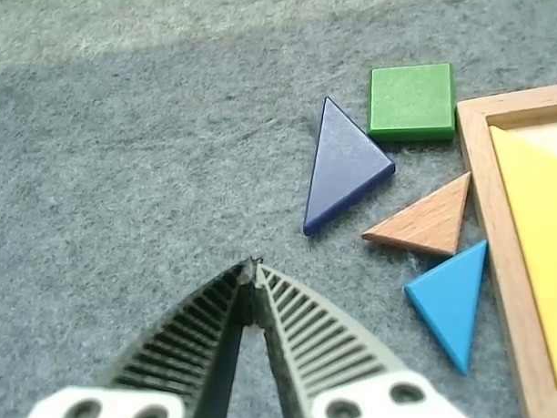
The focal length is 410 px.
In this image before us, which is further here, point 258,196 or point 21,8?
point 21,8

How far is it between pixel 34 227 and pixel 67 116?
2.67 inches

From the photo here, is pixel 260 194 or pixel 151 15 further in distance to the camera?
pixel 151 15

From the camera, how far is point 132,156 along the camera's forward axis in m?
0.215

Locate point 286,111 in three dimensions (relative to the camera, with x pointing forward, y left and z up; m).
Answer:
(0.200, -0.004, 0.047)

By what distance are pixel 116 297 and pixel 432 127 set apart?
6.10 inches

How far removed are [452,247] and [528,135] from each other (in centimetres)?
5.7

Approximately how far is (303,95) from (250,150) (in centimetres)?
3.8

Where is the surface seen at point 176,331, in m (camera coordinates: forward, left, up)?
(0.097, 0.024, -0.029)

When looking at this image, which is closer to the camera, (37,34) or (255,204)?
(255,204)

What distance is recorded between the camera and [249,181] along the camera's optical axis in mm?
190

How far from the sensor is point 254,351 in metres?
0.161

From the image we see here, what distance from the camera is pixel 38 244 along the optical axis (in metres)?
0.210

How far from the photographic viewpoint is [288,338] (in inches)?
3.68

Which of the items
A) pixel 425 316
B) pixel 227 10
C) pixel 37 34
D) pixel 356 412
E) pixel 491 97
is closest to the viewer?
pixel 356 412

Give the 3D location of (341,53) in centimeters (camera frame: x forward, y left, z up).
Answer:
(20.4, -3.1, 7.7)

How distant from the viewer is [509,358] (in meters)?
0.138

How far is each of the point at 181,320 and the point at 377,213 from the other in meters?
0.097

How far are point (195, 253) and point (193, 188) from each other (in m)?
0.033

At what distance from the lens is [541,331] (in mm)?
132

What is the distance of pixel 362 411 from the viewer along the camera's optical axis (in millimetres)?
70

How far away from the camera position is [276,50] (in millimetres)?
216

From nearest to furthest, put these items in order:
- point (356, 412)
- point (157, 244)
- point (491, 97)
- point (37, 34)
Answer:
point (356, 412) → point (491, 97) → point (157, 244) → point (37, 34)
